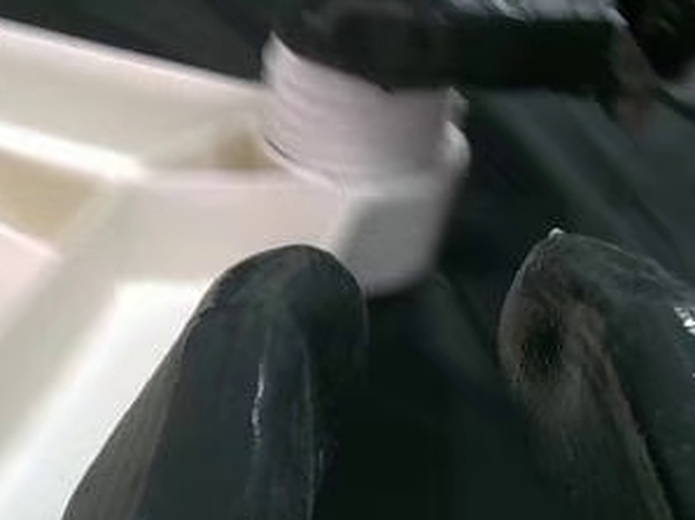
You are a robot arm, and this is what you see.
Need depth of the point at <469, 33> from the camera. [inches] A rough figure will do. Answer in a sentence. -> From the lens, the point at <469, 33> is about 8 in away.
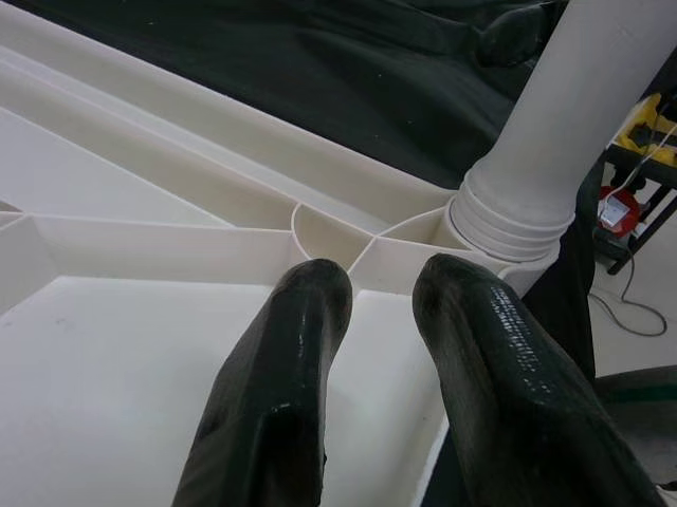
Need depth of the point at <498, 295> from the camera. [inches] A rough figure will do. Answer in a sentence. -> From the lens, the point at <498, 295> is about 3 in away.
